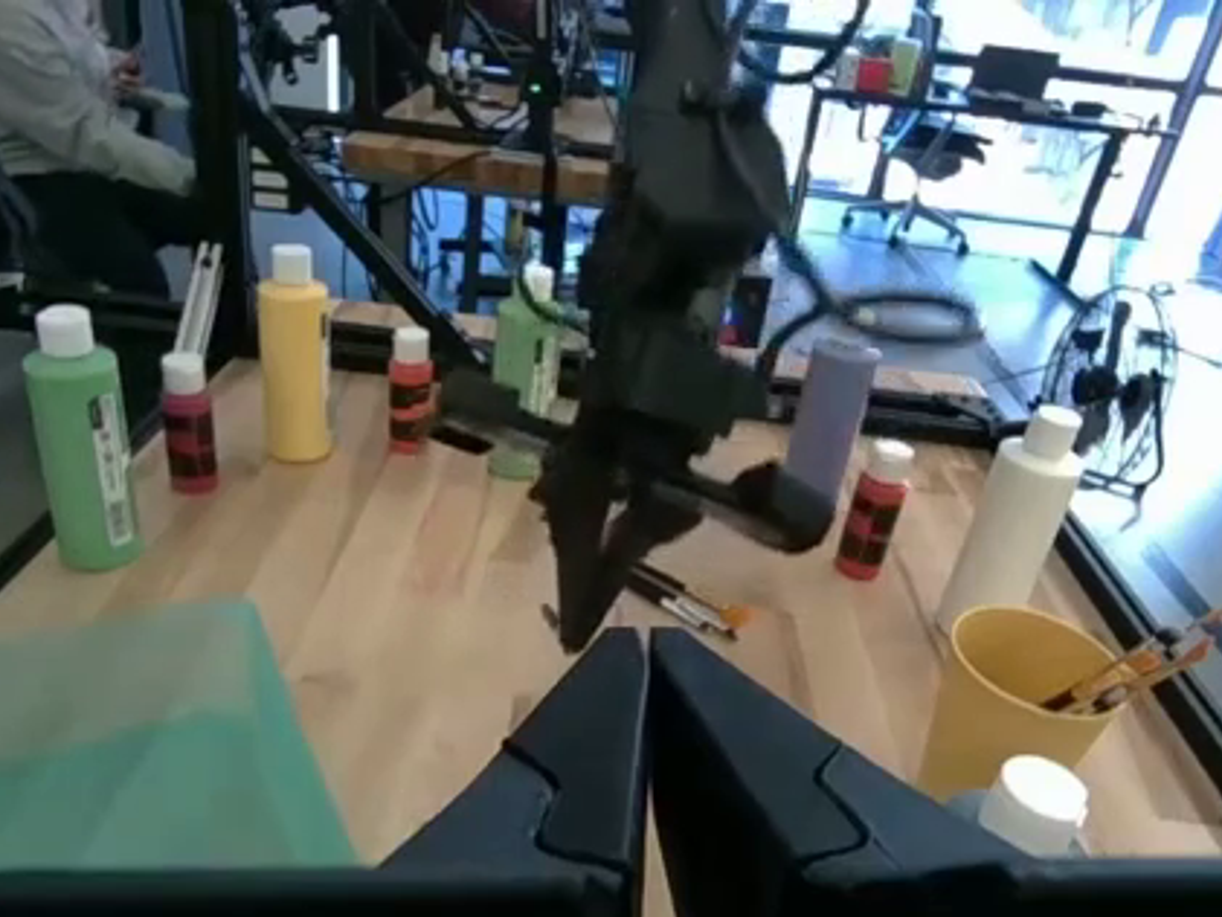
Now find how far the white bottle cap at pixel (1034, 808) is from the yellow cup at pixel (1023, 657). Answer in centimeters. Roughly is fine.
13 cm
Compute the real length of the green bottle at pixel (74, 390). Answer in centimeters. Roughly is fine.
16 cm
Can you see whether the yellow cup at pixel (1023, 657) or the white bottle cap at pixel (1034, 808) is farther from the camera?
the yellow cup
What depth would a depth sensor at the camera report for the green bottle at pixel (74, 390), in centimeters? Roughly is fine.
54 cm
